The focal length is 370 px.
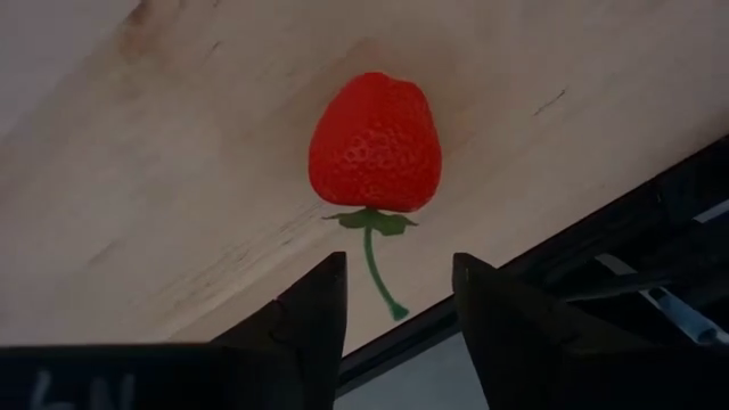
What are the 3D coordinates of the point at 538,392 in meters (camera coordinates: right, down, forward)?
(0.030, 0.032, 0.064)

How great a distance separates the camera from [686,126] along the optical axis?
0.437 ft

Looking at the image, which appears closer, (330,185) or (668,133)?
(330,185)

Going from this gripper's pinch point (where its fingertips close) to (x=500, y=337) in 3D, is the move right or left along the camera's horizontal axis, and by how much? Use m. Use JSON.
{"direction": "right", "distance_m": 0.018}

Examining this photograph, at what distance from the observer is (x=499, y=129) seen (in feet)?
0.423

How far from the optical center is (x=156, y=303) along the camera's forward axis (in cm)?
15.3

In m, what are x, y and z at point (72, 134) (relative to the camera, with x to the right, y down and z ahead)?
(-0.097, -0.024, 0.120)

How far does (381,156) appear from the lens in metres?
0.098

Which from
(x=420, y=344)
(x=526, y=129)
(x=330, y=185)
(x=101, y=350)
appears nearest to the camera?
(x=101, y=350)

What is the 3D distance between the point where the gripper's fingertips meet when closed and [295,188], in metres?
0.051

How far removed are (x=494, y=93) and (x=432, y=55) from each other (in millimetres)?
25

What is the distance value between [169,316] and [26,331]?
0.198ft

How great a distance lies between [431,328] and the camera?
0.168 metres

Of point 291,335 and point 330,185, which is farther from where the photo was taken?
point 330,185

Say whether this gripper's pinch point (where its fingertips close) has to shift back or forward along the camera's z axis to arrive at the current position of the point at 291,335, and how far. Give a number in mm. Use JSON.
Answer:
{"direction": "back", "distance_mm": 49}

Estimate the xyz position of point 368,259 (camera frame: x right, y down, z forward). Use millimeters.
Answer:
(0, 20, 150)

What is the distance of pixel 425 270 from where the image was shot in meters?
0.154

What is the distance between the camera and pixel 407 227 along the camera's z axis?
0.472 feet

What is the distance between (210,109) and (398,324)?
11.7 centimetres

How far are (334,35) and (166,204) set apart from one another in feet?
0.275

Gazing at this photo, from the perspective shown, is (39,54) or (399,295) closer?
(39,54)

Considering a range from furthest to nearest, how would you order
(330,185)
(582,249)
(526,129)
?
(582,249), (526,129), (330,185)

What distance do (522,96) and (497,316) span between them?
0.264 feet

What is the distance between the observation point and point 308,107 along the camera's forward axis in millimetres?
121

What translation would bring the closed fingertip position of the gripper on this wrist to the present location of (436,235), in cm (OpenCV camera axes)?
(1.8, -0.8, 3.8)

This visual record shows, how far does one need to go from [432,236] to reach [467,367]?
0.079 metres

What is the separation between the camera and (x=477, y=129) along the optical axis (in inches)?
5.05
